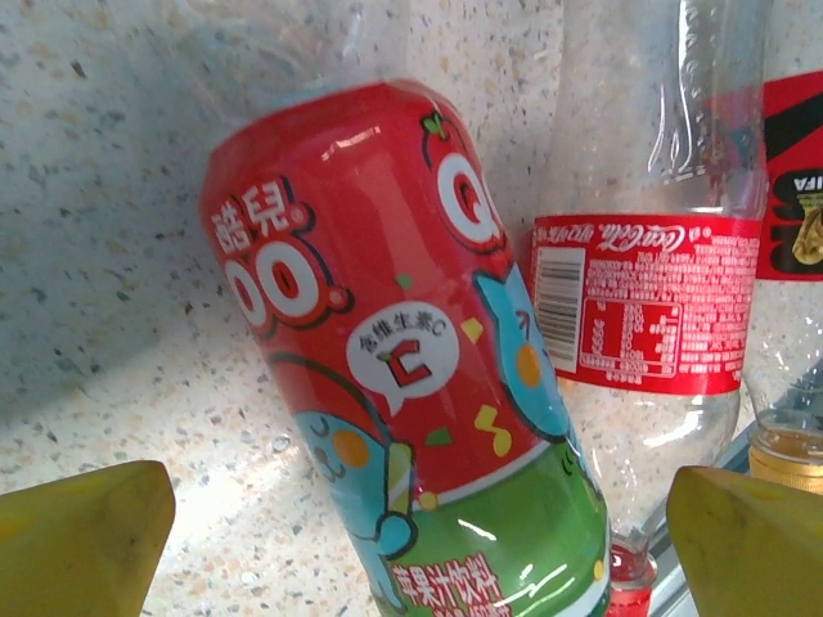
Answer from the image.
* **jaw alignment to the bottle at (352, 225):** left by 1.1 cm and up by 4.7 cm
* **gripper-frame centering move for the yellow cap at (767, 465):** right by 13.8 cm and down by 7.2 cm
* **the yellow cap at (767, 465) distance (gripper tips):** 17.6 cm
